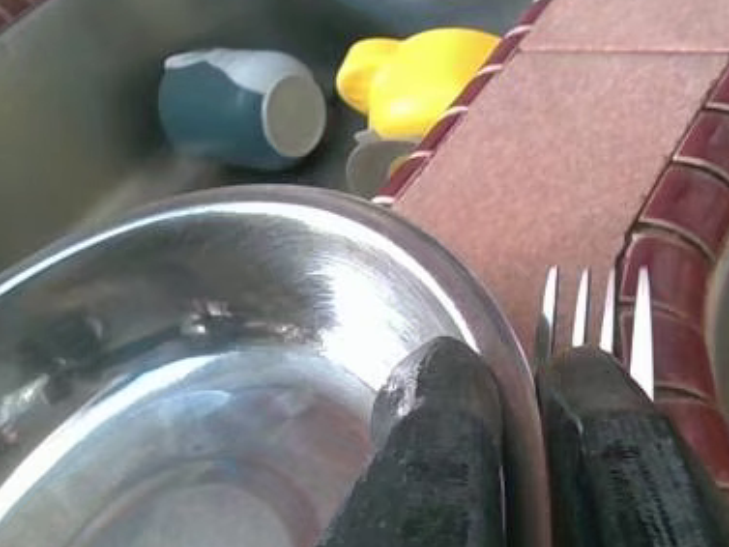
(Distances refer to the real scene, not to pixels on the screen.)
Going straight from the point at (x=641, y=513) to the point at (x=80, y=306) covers 5.3 inches.
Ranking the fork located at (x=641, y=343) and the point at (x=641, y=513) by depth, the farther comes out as the fork located at (x=641, y=343).
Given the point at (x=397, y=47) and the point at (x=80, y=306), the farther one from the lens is the point at (x=397, y=47).
